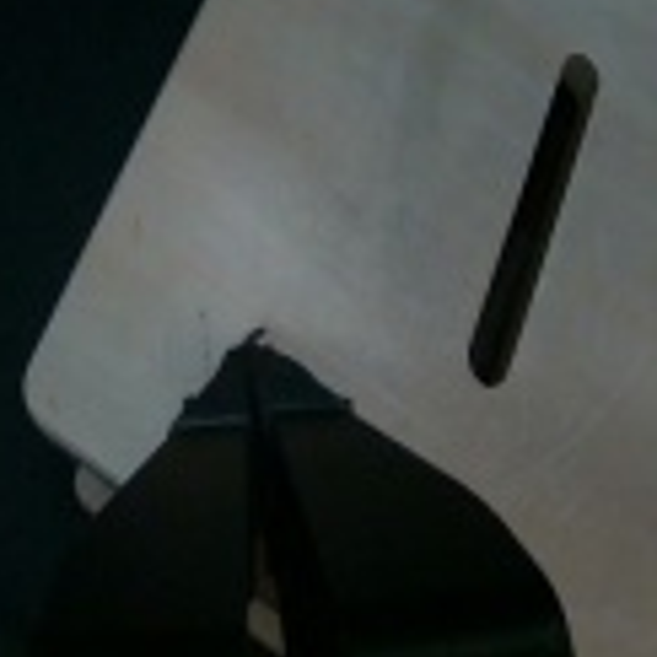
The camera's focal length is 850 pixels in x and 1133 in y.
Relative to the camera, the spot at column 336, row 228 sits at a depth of 16 centimetres.
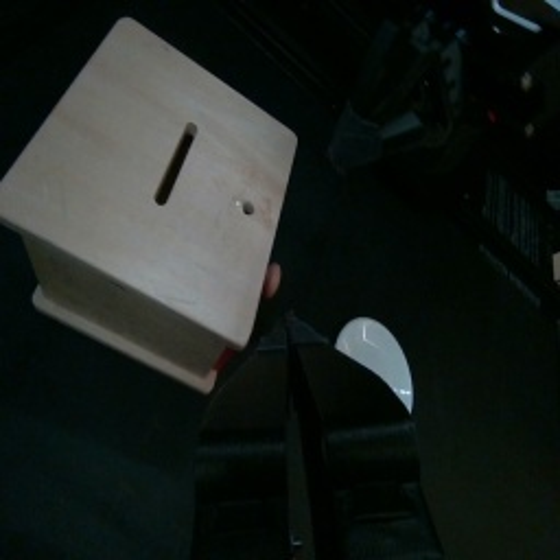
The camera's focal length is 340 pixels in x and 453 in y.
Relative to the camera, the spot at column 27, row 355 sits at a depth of 24 centimetres.
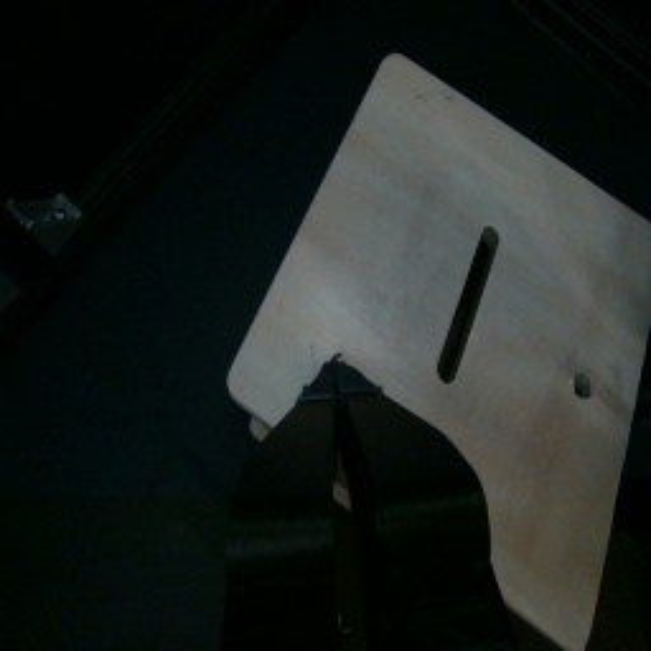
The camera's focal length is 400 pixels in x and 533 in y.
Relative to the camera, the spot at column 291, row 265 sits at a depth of 16 centimetres.
